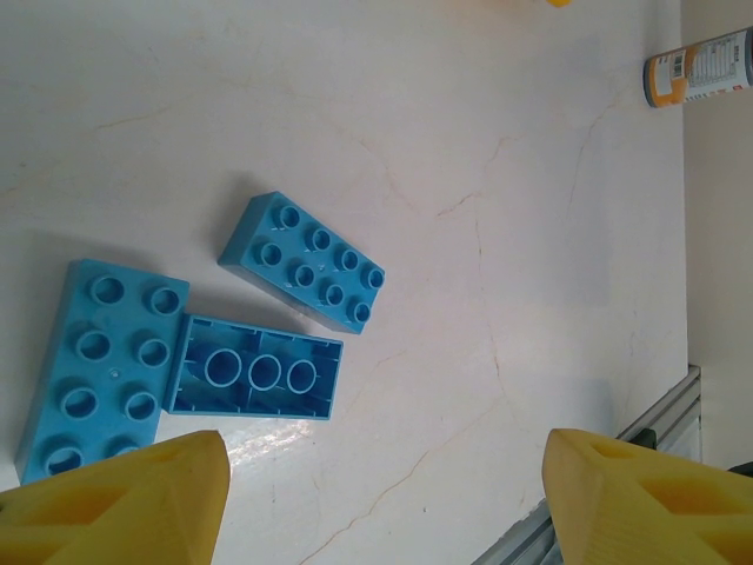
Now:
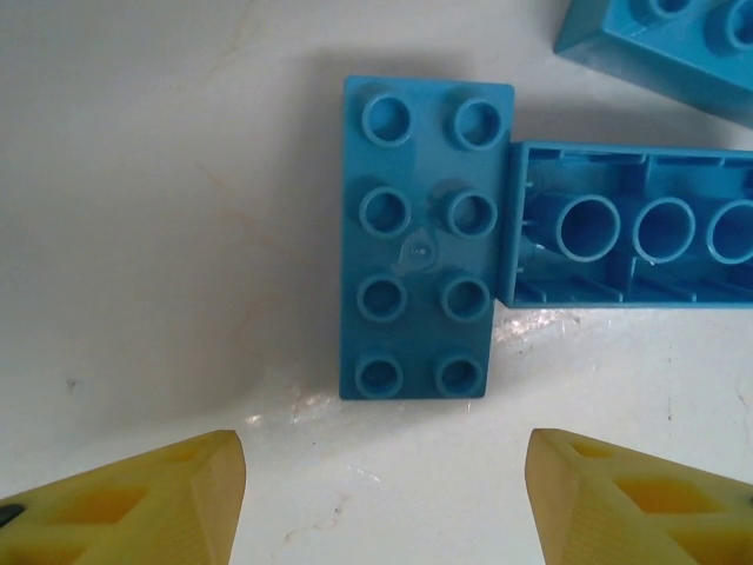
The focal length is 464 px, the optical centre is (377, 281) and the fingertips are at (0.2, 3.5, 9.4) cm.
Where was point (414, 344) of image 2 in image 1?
[98, 438]
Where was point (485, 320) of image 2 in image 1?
[152, 422]
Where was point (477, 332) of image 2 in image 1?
[145, 430]
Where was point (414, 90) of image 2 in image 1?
[128, 275]
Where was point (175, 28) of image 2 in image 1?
out of view
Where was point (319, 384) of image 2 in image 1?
out of view
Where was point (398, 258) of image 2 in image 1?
[98, 377]
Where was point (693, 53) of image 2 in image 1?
[283, 283]
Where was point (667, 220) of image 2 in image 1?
[267, 367]
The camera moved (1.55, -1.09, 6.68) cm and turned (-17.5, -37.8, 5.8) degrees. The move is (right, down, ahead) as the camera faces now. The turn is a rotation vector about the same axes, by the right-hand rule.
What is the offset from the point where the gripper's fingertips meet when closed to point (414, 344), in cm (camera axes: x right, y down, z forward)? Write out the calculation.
Match in image 1: (98, 438)
Lens distortion: small
Without the rotation = (98, 438) rotated by (17.5, 37.8, -5.8) degrees = (446, 284)
Disparity in y = 284 - 344 = -60 px
Pixels from centre = 284 - 281 = 3 px
Depth = (focal length * move down - pixels from centre * move ahead) / disparity = (464 * (-1.09) - 3 * 6.68) / (-60) = (-505.76 - 20.04) / (-60) = -525.8 / (-60) = 8.8 cm
Right of the camera = (x - centre x) * depth / focal length = (414 - 377) * 8.8 / 464 = 0.7 cm
Down from the camera = (y - centre y) * depth / focal length = (344 - 281) * 8.8 / 464 = 1.2 cm
Offset = (right, down, depth) - fingertips = (0.7, 1.2, 8.8) - (0.2, 3.5, 9.4) = (0.5, -2.3, -0.6) cm
Would closing now pinch that exact spot? no
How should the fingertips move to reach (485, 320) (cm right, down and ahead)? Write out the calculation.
Match in image 1: (152, 422)
Lens distortion: small
Without the rotation = (152, 422) rotated by (17.5, 37.8, -5.8) degrees = (486, 271)
Disparity in y = 271 - 320 = -49 px
Pixels from centre = 271 - 281 = -10 px
Depth = (focal length * move down - pixels from centre * move ahead) / disparity = (464 * (-1.09) - (-10) * 6.68) / (-49) = (-505.76 - (-66.8)) / (-49) = -438.96 / (-49) = 9.0 cm
Right of the camera = (x - centre x) * depth / focal length = (485 - 377) * 9.0 / 464 = 2.1 cm
Down from the camera = (y - centre y) * depth / focal length = (320 - 281) * 9.0 / 464 = 0.8 cm
Offset = (right, down, depth) - fingertips = (2.1, 0.8, 9.0) - (0.2, 3.5, 9.4) = (1.9, -2.7, -0.4) cm
Would closing now pinch that exact spot? no
